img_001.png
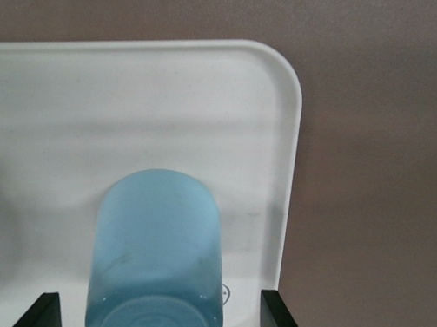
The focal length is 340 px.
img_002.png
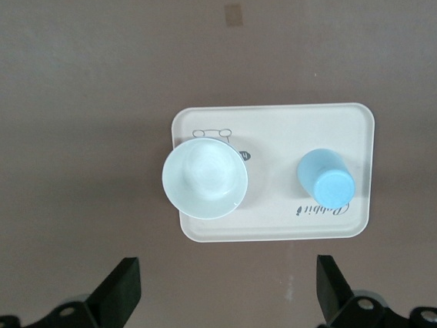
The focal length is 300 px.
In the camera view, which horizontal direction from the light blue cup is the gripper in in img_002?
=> left
